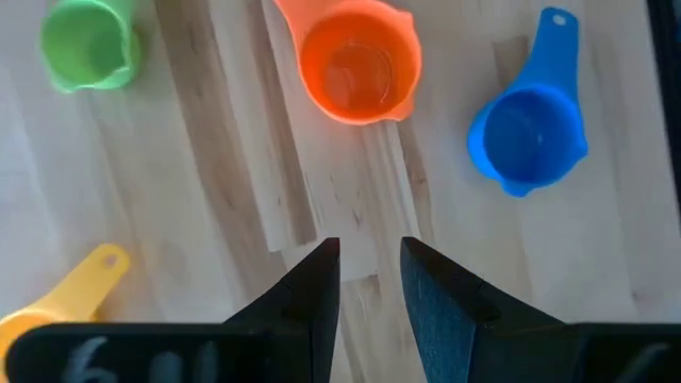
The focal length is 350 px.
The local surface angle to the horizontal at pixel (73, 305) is 15 degrees.
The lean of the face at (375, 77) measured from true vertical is 89 degrees.
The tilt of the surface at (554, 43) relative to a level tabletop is 14 degrees.
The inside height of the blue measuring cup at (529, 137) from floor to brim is 3.9 centimetres.
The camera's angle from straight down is 4 degrees.
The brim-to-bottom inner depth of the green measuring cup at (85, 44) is 2.9 centimetres.
